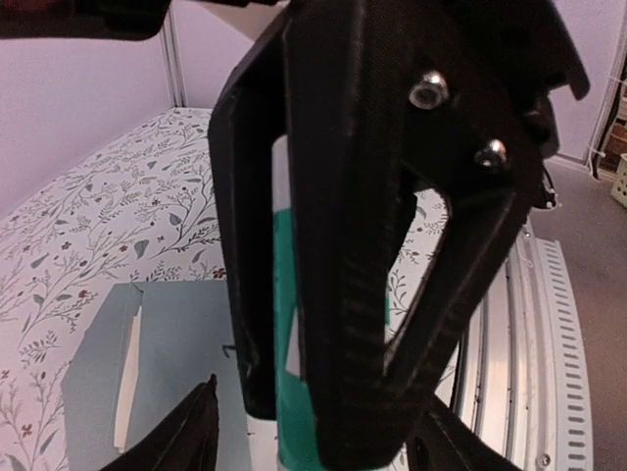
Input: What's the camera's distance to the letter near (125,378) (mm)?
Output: roughly 213 mm
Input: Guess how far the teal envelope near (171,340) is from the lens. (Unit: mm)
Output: roughly 248 mm
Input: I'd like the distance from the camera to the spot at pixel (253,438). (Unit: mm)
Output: roughly 202 mm
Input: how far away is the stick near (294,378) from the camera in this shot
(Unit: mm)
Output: roughly 54 mm
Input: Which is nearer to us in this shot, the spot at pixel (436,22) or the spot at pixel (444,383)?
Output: the spot at pixel (436,22)
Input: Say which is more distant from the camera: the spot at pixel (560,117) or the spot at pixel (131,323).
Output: the spot at pixel (560,117)
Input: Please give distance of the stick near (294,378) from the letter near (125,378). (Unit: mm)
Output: roughly 229 mm
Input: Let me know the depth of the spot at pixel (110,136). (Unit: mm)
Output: roughly 647 mm
